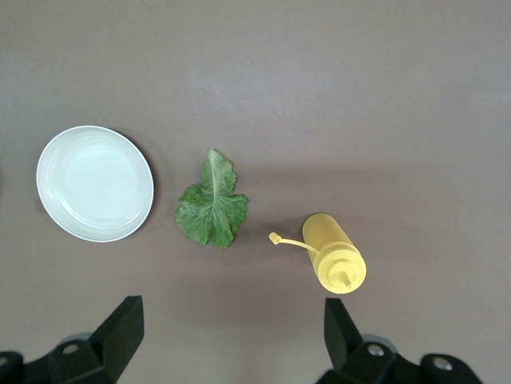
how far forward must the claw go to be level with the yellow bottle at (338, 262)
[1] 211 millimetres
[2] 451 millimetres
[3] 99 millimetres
[1] 211 millimetres
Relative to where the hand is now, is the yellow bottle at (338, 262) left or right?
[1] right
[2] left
[1] right
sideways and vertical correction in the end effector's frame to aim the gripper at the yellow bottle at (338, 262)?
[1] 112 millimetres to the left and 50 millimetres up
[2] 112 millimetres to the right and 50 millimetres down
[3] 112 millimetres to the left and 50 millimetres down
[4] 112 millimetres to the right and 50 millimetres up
[2] 112 millimetres to the right and 50 millimetres down
